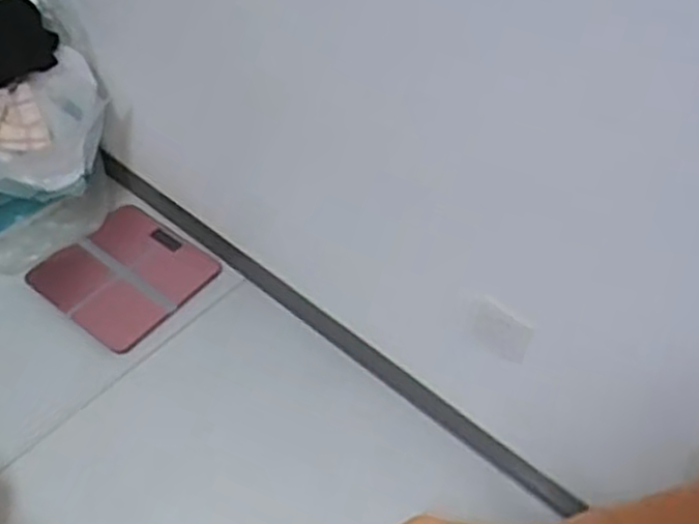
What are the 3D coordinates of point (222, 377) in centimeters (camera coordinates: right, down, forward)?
(-22.7, 20.4, 141.6)

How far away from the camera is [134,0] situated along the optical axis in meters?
1.330

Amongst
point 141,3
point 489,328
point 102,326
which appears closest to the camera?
point 489,328

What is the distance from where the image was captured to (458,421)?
1.361m

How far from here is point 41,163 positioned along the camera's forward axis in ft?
4.510

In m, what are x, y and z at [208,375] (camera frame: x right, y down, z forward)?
(-0.250, 0.200, 1.413)

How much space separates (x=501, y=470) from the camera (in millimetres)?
1342

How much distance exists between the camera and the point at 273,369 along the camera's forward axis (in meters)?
1.440

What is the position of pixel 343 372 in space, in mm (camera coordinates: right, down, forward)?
(-12, 199, 1447)

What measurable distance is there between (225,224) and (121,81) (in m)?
0.344

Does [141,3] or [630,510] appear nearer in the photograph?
[630,510]

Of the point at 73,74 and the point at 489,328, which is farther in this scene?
the point at 73,74

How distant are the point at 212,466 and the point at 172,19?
2.479 ft

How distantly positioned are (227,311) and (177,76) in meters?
0.444

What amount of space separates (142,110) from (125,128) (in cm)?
7.2

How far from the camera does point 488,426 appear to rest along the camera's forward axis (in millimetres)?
1297

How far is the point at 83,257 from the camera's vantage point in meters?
1.521

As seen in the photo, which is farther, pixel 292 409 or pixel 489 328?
pixel 292 409

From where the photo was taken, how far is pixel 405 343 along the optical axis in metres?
1.339

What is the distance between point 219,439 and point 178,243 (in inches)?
16.38

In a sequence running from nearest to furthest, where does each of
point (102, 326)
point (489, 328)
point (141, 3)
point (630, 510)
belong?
1. point (630, 510)
2. point (489, 328)
3. point (141, 3)
4. point (102, 326)

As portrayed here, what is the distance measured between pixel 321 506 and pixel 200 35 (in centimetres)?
81.8

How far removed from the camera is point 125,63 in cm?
146.8
